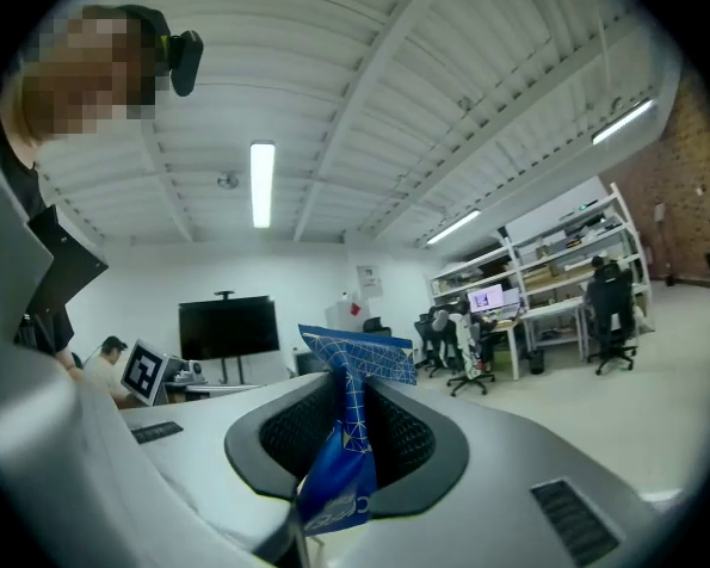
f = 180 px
Need depth of the surface at x=288, y=189 from the camera.
(a) 2.7 m
(b) 1.5 m

a

How much distance separates the camera from the surface at x=467, y=216?
(a) 3.6 m
(b) 7.6 m
(c) 16.1 m
(d) 1.7 m

a

Please report the distance between the lens and the surface at x=226, y=318.
(a) 2.3 m
(b) 3.5 m

a

Could you estimate how far the surface at x=436, y=181 is from the camera?
(a) 2.0 m
(b) 3.0 m
(c) 4.5 m
(d) 6.9 m

b

how far between the surface at x=226, y=318 and the surface at x=288, y=189
(a) 5.5 m
(b) 3.6 m
(c) 2.4 m

c

Say which is nearer to the lens: the surface at x=377, y=198 or the surface at x=452, y=168.
(a) the surface at x=452, y=168
(b) the surface at x=377, y=198

a

In this picture, how far from the camera is the surface at x=227, y=289?
(a) 5.2 m
(b) 1.7 m
(c) 3.0 m
(d) 1.0 m

c

